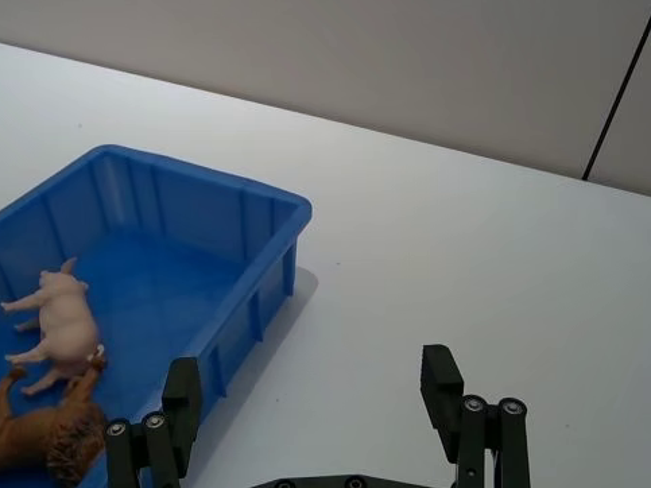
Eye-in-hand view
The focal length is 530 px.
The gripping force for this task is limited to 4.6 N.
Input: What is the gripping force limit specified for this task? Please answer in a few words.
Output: 4.6 N
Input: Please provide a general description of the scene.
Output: A blue plastic container rests on a white surface and holds two toy animals, a pink pig and a brown animal resembling a lion. Two dark gripper fingers extend into view from the bottom of the image. A plain, pale wall stands behind the surface.
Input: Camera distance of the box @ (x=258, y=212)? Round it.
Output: The camera is 37 cm from the box @ (x=258, y=212).
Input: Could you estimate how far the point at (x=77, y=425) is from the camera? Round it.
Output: 26 cm.
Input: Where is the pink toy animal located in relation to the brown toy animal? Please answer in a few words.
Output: Next to it
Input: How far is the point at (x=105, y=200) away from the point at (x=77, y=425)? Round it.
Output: About 20 cm.
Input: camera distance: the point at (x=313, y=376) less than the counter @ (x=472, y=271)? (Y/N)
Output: Y
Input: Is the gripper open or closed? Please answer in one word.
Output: Open
